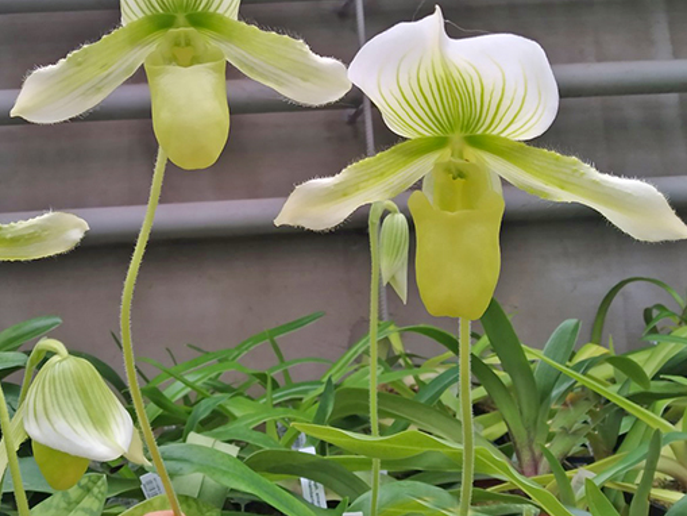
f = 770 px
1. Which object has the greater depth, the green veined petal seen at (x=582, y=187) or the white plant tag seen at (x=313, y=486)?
the white plant tag
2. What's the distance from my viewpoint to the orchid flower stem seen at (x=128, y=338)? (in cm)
19.6 cm
